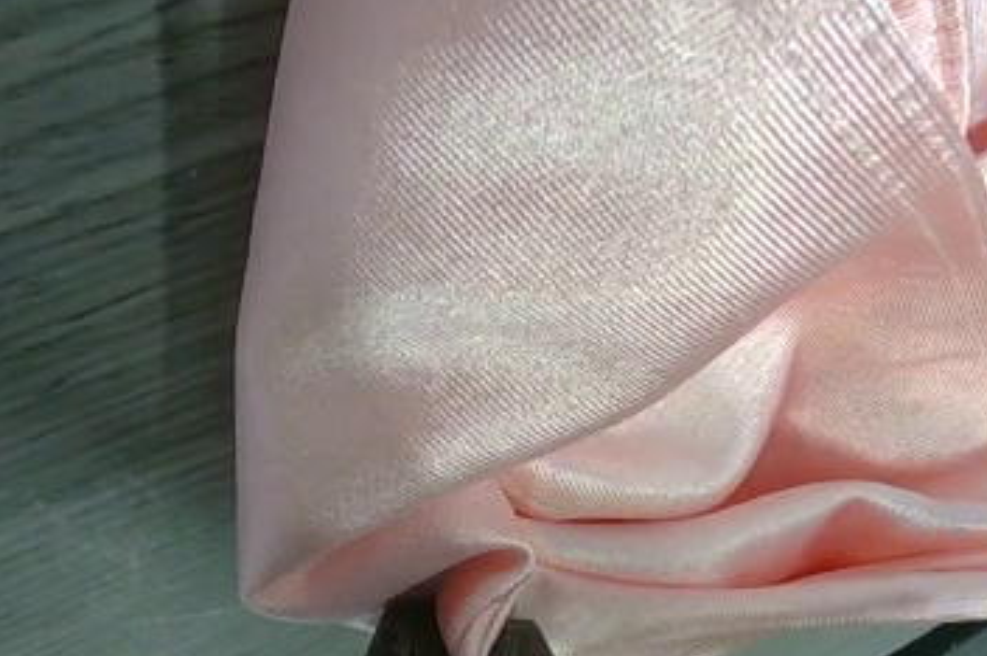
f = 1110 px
How far to go forward till I'm level with the pinched cloth at 629,371?

0.7 cm

The pinched cloth at 629,371 on the left side of the tool?

no

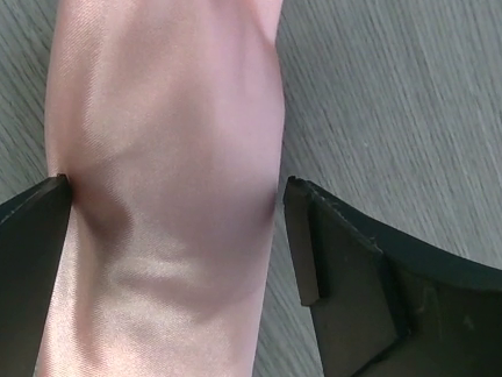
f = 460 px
How far to go forward till I'm level with the napkin at 160,102?

0.8 cm

